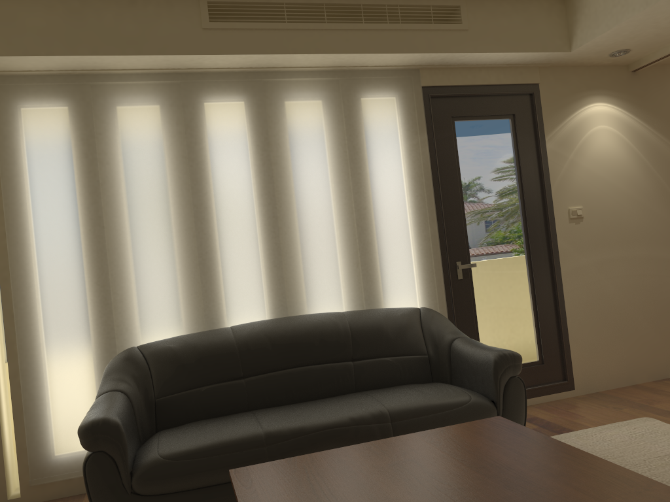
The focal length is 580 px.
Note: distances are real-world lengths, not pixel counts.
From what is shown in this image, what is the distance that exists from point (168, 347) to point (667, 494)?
261cm

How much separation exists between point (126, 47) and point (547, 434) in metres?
3.54

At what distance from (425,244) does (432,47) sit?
1373 mm

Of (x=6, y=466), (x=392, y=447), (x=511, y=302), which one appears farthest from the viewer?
(x=511, y=302)

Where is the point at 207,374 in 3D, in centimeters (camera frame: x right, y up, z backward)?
(-73, -72, -335)

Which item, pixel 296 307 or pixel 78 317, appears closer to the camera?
pixel 78 317

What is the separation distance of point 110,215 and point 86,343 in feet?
2.65

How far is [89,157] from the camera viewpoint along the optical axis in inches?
143

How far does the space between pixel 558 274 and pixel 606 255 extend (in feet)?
1.55

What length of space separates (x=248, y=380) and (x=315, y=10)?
2452 millimetres

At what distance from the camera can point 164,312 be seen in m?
3.71

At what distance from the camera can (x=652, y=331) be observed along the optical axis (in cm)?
474

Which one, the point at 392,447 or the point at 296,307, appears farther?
the point at 296,307

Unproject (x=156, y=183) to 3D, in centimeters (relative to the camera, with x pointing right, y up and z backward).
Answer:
(-115, 44, -374)

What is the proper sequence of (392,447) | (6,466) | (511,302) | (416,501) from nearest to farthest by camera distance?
(416,501) → (392,447) → (6,466) → (511,302)

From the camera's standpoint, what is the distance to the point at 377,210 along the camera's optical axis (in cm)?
413

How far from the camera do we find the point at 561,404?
4.32m

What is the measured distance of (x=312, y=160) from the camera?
4022 mm

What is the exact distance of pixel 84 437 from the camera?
2613 mm

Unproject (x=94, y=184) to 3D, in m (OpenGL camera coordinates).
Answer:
(-1.51, 0.42, -3.64)

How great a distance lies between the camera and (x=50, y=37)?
3351mm

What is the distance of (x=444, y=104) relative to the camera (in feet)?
14.3

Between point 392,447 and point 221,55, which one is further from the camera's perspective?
point 221,55
